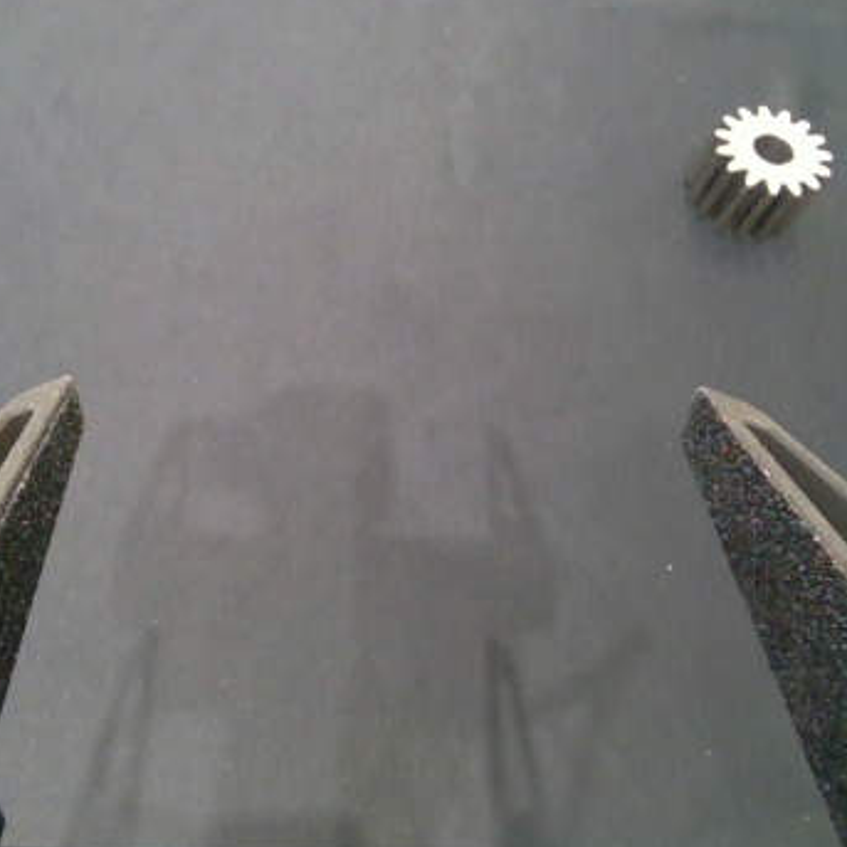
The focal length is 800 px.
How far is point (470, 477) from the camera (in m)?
0.260
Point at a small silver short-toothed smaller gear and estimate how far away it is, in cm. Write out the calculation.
Pixel: (751, 183)
Endpoints: (727, 228), (792, 120)
Size in the image = √((792 − 727)² + (228 − 120)²) = 126 px
True size ≈ 4.4 cm
Distance from the camera = focal length × true size / size in the image = 800 × 4.4 / 126 = 27.9 cm
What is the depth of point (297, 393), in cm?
27.1
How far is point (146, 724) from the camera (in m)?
0.226
